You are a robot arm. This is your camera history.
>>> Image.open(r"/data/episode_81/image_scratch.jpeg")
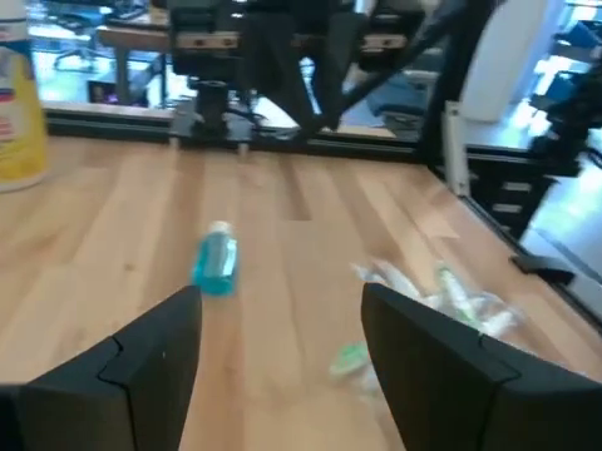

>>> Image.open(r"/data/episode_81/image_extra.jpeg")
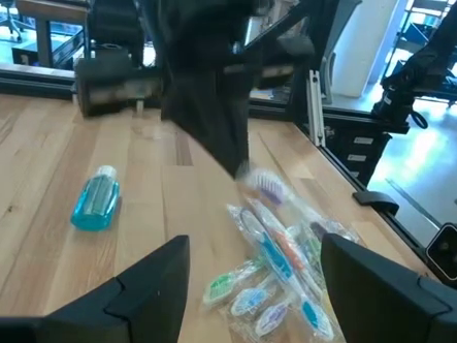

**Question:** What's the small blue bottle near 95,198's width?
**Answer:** About 39 millimeters.

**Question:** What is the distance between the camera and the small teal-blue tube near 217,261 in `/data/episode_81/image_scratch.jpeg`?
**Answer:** That's 362 millimeters.

